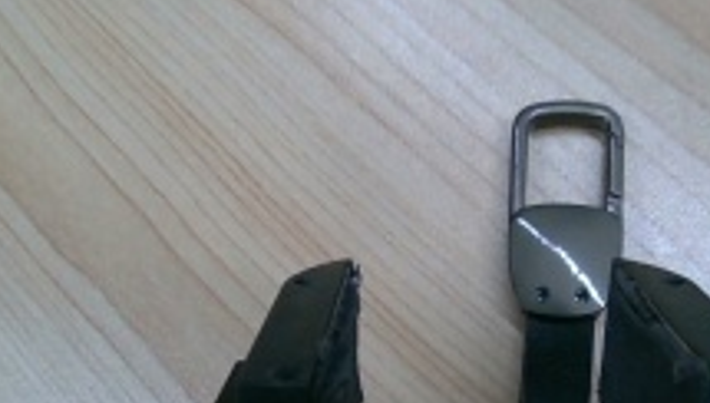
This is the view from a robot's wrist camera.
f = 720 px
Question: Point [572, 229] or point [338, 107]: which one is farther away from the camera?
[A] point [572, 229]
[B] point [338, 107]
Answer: [B]

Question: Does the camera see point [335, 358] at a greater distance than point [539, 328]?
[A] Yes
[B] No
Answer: [B]

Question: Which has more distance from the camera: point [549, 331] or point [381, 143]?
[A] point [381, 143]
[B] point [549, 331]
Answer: [A]

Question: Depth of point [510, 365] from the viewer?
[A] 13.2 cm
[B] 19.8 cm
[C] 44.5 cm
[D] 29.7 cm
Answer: [A]

